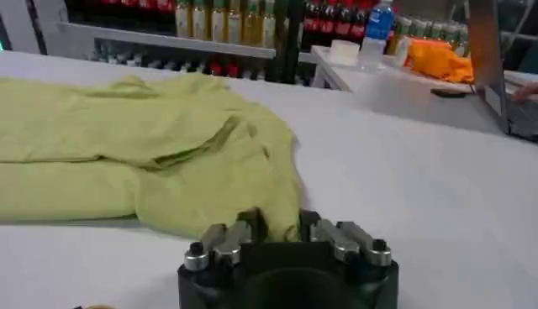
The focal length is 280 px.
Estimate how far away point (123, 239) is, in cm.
20.0
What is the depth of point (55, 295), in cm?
16.1
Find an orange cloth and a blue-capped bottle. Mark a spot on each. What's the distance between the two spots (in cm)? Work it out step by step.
Orange cloth: pixel (434, 60), depth: about 84.7 cm
Blue-capped bottle: pixel (382, 14), depth: about 73.1 cm
Difference across the image: about 22.2 cm
Depth difference = 84.7 - 73.1 = 11.6 cm
Distance = sqrt(difference across the image^2 + depth difference^2) = sqrt(22.2^2 + 11.6^2) = 25.0 cm
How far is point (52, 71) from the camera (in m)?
0.465
